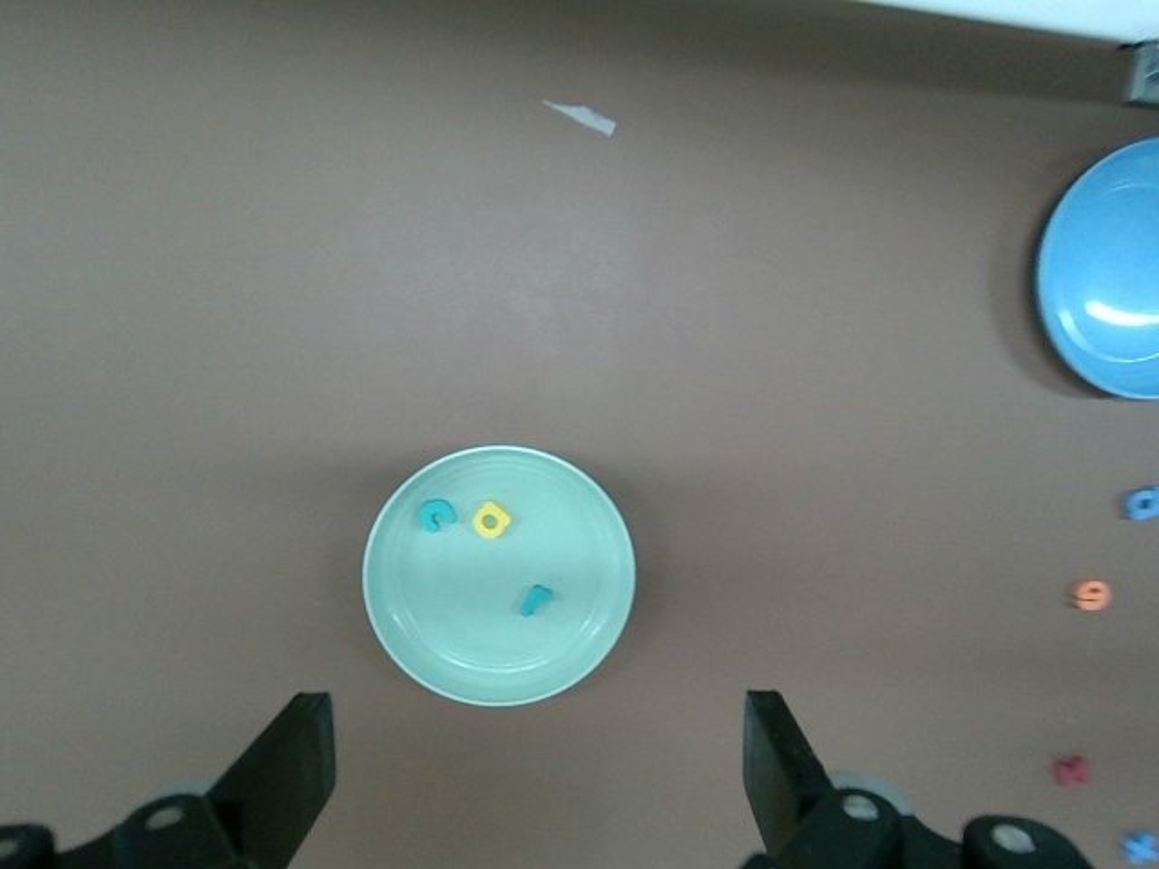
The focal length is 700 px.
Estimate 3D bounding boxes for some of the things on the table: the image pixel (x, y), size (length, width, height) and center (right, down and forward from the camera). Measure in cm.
light green plate: [526, 614], [19.2, 19.2, 2.2], [-5.9, 10.7, 52.9] cm

